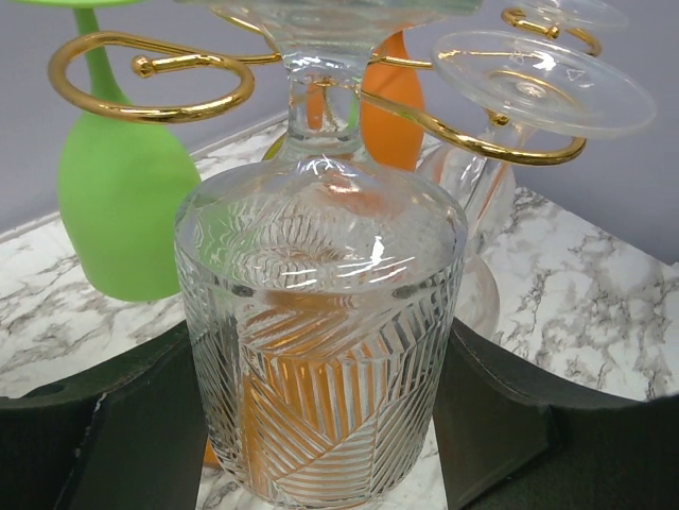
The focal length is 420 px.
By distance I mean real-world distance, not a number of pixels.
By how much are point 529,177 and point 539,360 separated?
0.368 metres

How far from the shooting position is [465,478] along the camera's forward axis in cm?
9.7

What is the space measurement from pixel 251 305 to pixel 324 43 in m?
0.050

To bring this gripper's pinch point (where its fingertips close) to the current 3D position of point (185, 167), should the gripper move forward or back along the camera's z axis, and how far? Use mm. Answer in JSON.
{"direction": "forward", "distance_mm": 76}

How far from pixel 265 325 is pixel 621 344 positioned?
1.820 feet

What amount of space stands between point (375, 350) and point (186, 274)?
1.66 inches

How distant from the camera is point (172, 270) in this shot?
24.6 centimetres

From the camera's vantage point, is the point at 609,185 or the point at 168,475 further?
the point at 609,185

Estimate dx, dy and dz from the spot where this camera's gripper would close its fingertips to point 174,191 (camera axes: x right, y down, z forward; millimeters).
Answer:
(-82, -55, 69)

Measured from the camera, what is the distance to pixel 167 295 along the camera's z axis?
258 millimetres

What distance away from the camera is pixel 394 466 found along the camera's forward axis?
0.359 feet

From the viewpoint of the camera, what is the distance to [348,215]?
0.284ft

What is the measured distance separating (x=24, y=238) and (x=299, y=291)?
1.847ft

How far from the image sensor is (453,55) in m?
0.131

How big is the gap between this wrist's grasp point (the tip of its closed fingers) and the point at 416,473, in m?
0.293

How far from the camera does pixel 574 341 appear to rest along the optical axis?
1.616 ft

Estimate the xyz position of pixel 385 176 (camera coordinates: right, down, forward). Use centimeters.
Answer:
(1.0, -1.9, 9.5)

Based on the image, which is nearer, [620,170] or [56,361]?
[56,361]

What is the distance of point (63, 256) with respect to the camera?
0.484 m

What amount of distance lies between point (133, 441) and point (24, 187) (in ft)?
1.800

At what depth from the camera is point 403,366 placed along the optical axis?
93mm

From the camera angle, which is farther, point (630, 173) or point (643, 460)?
point (630, 173)

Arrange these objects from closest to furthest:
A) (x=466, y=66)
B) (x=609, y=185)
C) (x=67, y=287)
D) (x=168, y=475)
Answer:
1. (x=168, y=475)
2. (x=466, y=66)
3. (x=67, y=287)
4. (x=609, y=185)

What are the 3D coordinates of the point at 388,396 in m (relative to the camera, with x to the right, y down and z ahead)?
(0.011, 0.031, 0.095)

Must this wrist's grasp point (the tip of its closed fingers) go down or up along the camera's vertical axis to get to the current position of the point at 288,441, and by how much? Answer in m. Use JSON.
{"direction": "down", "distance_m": 0.023}

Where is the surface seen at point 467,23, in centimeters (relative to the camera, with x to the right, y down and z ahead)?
(19.8, -37.6, 65.7)

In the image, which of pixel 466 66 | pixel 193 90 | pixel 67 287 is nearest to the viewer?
pixel 466 66
